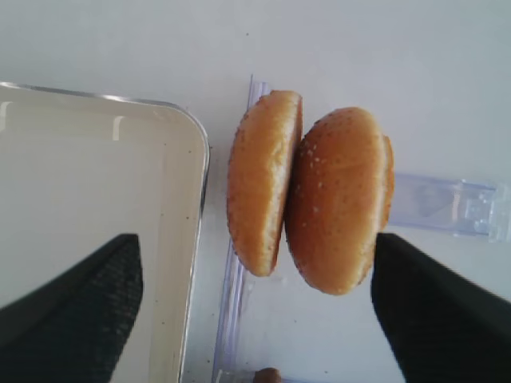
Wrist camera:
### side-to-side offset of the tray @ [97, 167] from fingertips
10.2 cm to the left

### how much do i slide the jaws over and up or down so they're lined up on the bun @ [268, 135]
0.5 cm to the right, 2.6 cm up

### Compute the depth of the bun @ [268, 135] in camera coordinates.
15.9 cm

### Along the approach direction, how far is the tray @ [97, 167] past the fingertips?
13.4 cm

